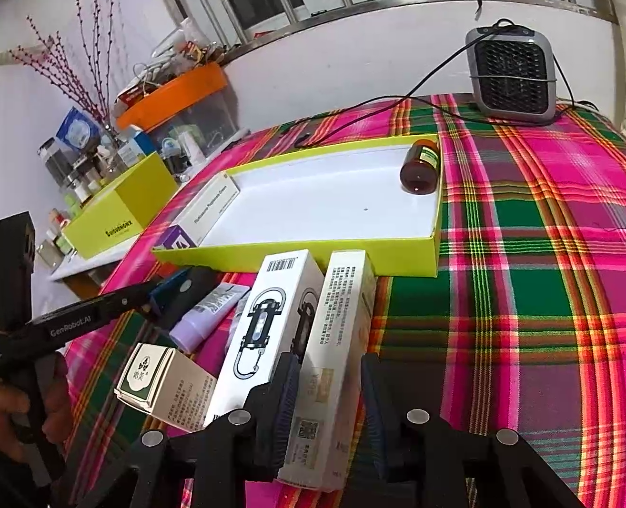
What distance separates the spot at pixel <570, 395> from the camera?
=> 8.7cm
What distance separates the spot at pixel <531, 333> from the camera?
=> 12.0cm
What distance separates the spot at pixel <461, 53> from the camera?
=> 48.8cm
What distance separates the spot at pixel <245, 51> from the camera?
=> 62.5cm
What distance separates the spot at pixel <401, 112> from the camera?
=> 42.0cm
